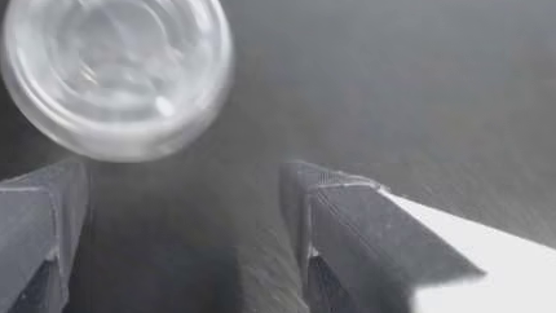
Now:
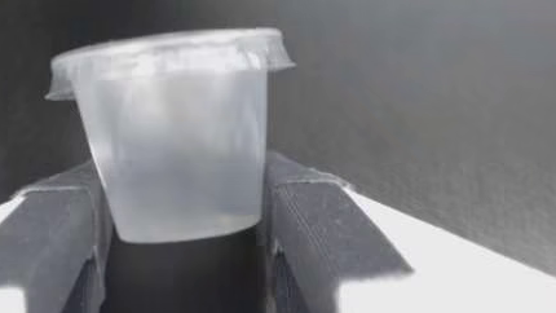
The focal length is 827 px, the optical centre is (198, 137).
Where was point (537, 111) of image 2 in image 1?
[454, 98]
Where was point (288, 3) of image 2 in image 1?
out of view
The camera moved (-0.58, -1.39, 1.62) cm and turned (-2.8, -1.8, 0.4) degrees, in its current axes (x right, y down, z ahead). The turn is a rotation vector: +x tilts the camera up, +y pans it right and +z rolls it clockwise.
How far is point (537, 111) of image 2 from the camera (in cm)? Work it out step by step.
In image 1: (454, 98)
Lens distortion: small
With the camera's turn undone = (454, 98) rotated by (2.8, 1.8, -0.4) degrees = (483, 55)
Disparity in y = 55 - 111 = -56 px
Pixels from centre = 55 - 137 = -82 px
Depth = (focal length * move down - pixels from centre * move ahead) / disparity = (827 * (-1.39) - (-82) * 1.62) / (-56) = (-1149.53 - (-132.84)) / (-56) = -1016.69 / (-56) = 18.2 cm
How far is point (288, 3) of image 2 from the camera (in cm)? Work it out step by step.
In image 1: out of view, so can't triangulate
Depth by eye: about 17.8 cm
